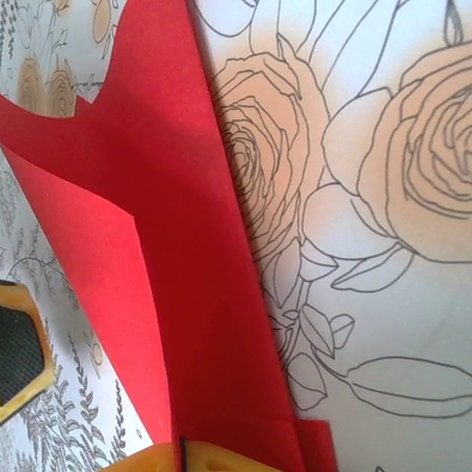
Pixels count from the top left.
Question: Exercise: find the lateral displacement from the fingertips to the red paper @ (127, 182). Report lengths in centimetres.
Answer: left 1.3 centimetres

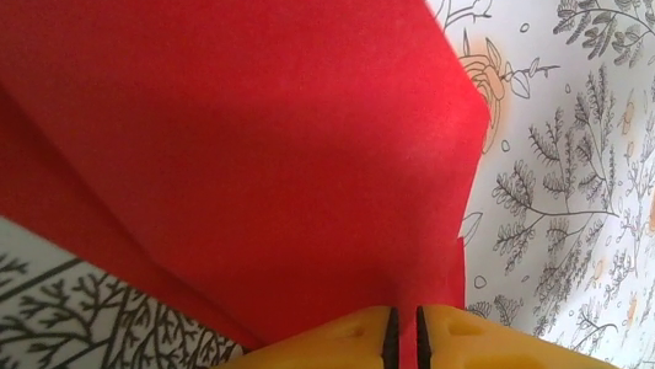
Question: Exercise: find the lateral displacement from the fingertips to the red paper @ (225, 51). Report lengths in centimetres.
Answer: left 2.3 centimetres

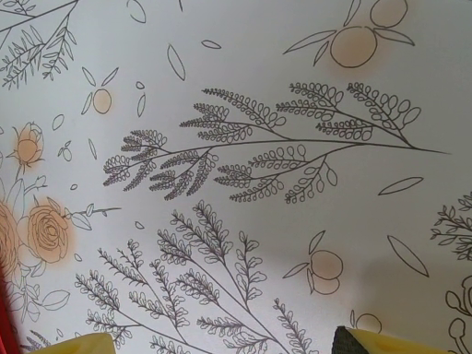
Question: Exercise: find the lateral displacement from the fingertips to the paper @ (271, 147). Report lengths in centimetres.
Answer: right 1.4 centimetres

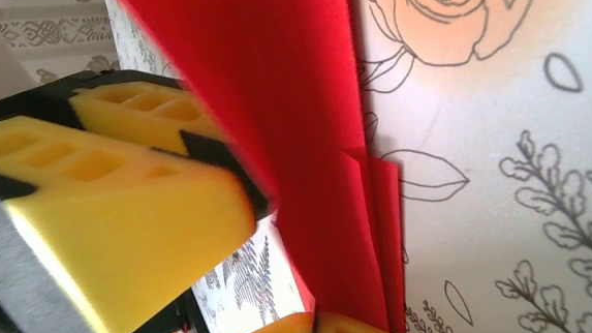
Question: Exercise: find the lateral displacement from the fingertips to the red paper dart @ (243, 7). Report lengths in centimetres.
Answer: left 1.4 centimetres

